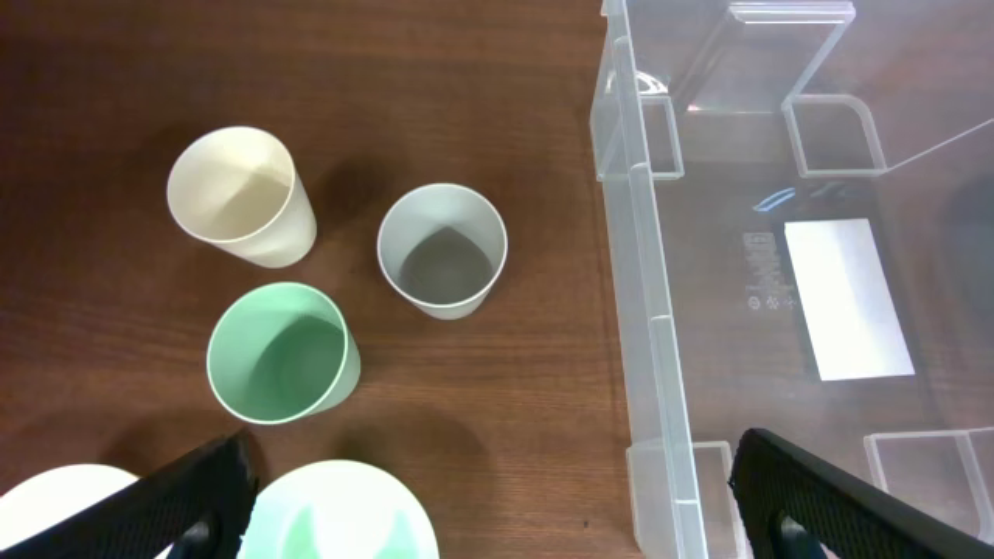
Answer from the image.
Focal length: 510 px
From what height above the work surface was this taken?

36.3 cm

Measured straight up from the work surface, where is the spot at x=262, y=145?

7.3 cm

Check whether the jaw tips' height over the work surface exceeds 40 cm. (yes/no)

no

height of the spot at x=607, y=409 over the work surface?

0.0 cm

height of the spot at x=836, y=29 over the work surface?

9.1 cm

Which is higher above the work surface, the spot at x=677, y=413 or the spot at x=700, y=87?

the spot at x=677, y=413

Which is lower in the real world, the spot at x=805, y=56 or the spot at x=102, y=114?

the spot at x=102, y=114

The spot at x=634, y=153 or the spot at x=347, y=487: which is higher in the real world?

the spot at x=634, y=153

